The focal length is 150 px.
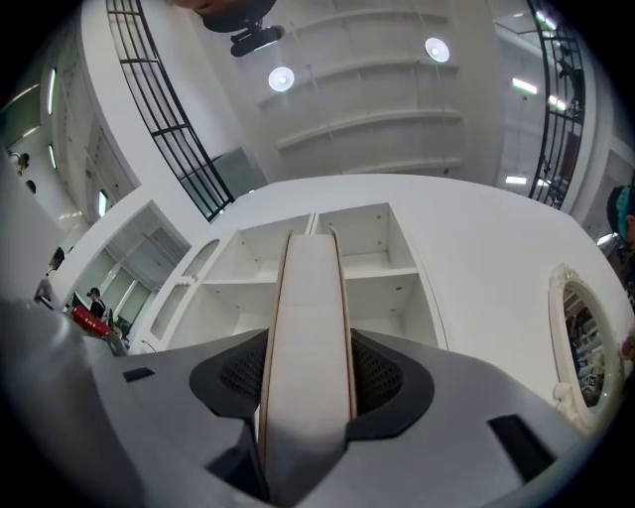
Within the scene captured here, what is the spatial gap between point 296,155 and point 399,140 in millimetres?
2829

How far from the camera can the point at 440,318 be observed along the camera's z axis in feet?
0.65

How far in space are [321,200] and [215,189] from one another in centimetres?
212.1

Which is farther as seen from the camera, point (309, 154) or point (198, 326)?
point (309, 154)

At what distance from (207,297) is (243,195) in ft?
8.03

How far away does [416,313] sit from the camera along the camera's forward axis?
0.28 meters

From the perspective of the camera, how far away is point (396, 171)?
367.6cm

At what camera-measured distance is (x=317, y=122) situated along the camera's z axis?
287.9cm

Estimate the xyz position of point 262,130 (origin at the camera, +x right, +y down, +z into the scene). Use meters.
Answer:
(-1.307, -3.021, 2.964)

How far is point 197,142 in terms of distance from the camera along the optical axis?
1.80 m

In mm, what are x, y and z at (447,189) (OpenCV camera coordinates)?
(1051, -510, 907)

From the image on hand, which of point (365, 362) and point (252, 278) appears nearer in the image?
point (365, 362)

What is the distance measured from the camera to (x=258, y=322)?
1.875ft

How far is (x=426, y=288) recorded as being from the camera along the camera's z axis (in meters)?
0.24

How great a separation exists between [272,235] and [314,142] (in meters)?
3.85

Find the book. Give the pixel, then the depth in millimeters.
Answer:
(310, 328), 86 millimeters

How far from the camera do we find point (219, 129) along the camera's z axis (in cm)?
216.3

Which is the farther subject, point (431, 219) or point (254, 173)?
point (254, 173)
